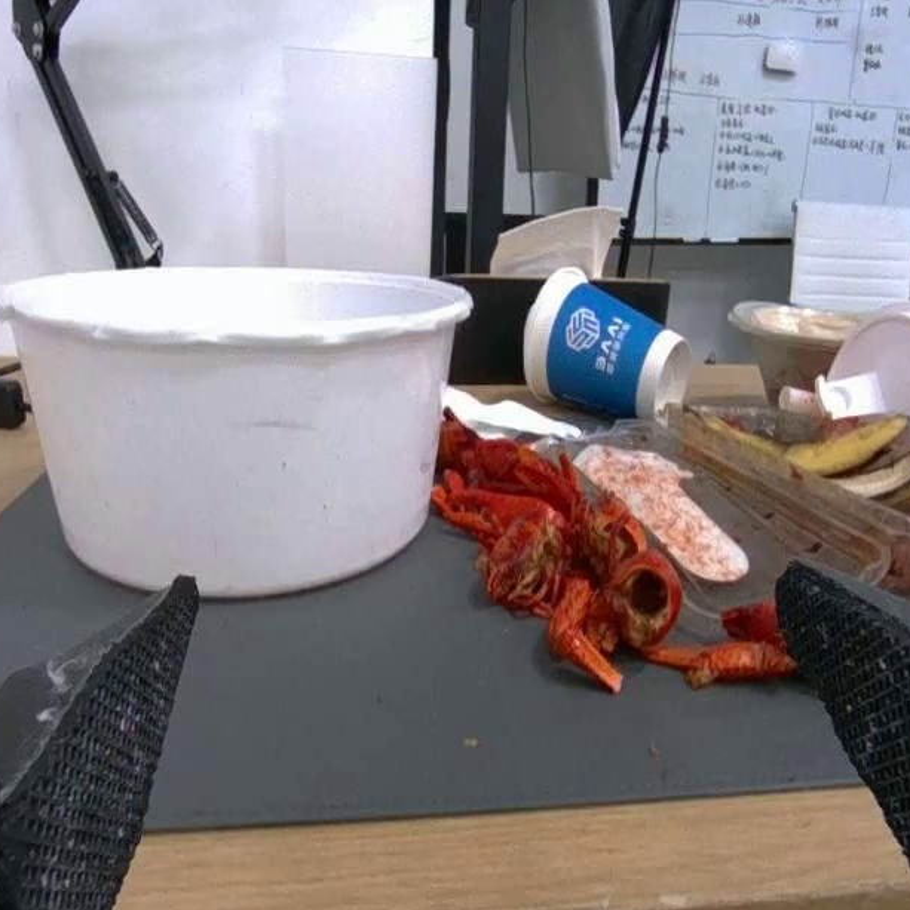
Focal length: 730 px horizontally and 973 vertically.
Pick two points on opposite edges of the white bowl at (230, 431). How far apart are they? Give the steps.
True size ≈ 17.3 cm
Edges: (40, 429), (436, 435)
Size in pixels = √((436 − 40)² + (435 − 429)²) = 396 px
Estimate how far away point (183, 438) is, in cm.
27.5
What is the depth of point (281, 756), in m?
0.228
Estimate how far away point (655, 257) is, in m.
2.903
